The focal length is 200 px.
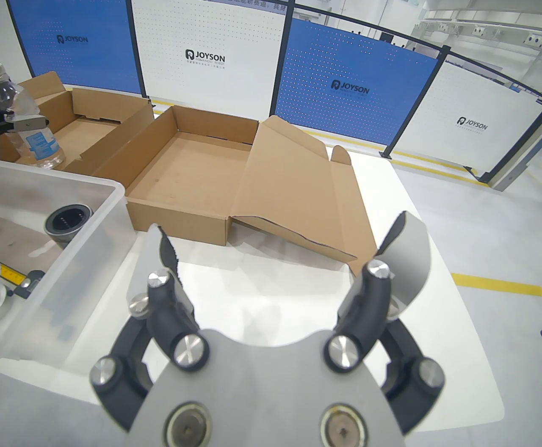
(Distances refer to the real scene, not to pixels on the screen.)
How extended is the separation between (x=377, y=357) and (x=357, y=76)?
241.0cm

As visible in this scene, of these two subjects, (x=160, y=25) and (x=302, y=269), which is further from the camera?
(x=160, y=25)

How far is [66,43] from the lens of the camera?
6.255 feet

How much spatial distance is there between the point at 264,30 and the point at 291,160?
2.077 m

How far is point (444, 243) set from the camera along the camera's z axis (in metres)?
1.540

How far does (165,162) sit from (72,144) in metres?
0.218

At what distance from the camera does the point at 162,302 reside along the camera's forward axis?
0.073 meters

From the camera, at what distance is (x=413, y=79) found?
187.3 cm

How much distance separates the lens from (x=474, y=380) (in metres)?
0.237

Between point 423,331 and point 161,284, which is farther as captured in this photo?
point 423,331

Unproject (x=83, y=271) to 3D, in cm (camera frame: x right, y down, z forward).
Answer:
(-19.2, 5.8, 19.7)

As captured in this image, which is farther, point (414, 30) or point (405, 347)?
point (414, 30)

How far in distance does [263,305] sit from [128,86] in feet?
9.904

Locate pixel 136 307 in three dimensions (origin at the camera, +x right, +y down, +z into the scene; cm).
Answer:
(-5.2, 3.6, 7.6)

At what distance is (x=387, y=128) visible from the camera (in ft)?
7.400

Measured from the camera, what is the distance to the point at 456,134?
7.123 feet

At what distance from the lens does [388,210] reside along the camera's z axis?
1.454ft

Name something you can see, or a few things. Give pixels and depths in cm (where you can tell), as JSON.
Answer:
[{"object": "clear plastic bin", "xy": [64, 178]}, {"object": "black cylinder", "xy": [68, 220], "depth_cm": 23.1}, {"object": "bottle", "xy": [31, 136]}]
